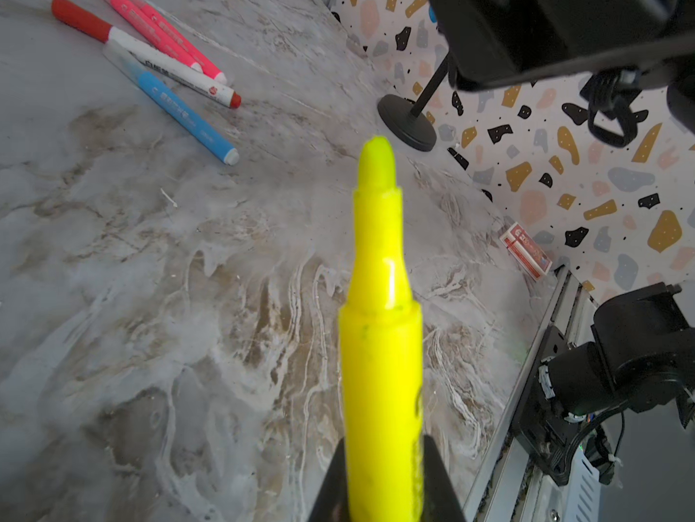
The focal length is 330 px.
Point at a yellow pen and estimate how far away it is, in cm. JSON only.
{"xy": [386, 501], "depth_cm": 5.5}
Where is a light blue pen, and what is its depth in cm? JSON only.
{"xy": [118, 55], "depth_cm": 27.8}
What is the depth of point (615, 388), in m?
0.308
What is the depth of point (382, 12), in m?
0.667
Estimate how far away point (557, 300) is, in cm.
53.4
